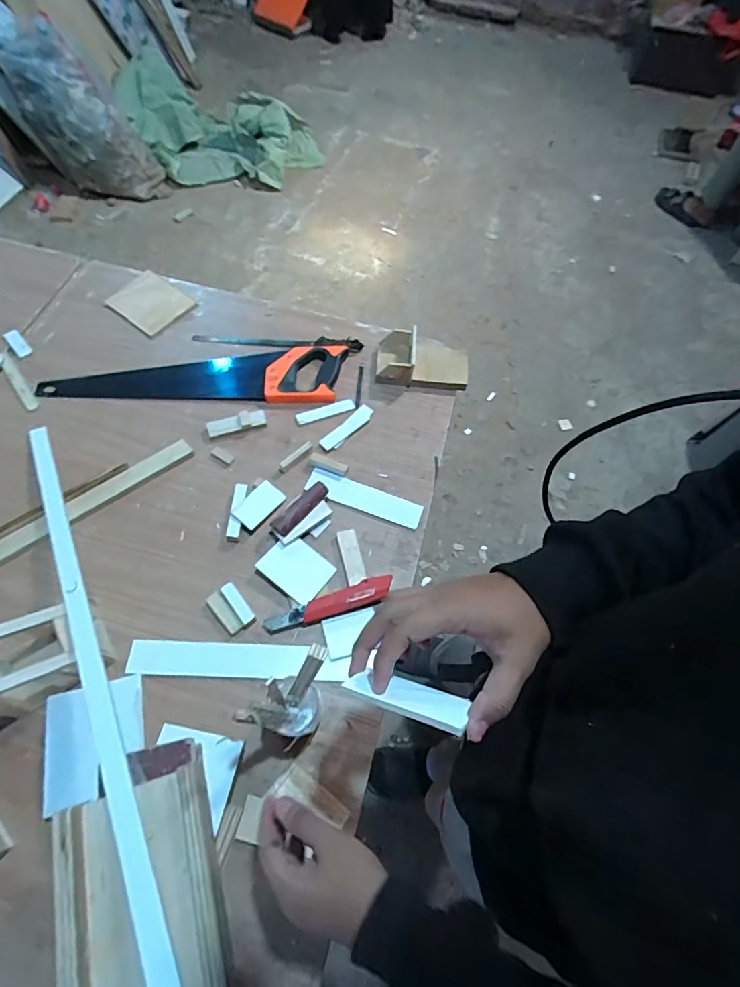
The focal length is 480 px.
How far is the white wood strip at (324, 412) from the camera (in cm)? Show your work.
Edge pixels: (295, 421), (354, 403)
True size parallel to the image plane: about 10.6 cm
Size in pixels = sqrt((354 - 295)^2 + (421 - 403)^2) = 62 px
Distance from the camera = focal length * true size / size in pixels = 480 * 10.6 / 62 = 82.1 cm
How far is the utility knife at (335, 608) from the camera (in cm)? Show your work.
Edge pixels: (266, 632), (392, 582)
True size parallel to the image plane: about 18.8 cm
Size in pixels = sqrt((392 - 266)^2 + (632 - 582)^2) = 136 px
Distance from the camera = focal length * true size / size in pixels = 480 * 18.8 / 136 = 66.4 cm
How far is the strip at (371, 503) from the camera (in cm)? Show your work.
Edge pixels: (308, 478), (420, 520)
True size parallel to the image plane: about 18.8 cm
Size in pixels = sqrt((420 - 308)^2 + (520 - 478)^2) = 120 px
Distance from the camera = focal length * true size / size in pixels = 480 * 18.8 / 120 = 75.2 cm
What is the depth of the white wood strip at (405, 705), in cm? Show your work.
Edge pixels: (348, 677), (467, 720)
True size parallel to the image plane: about 8.8 cm
Size in pixels = sqrt((467 - 348)^2 + (720 - 677)^2) = 127 px
Distance from the camera = focal length * true size / size in pixels = 480 * 8.8 / 127 = 33.3 cm
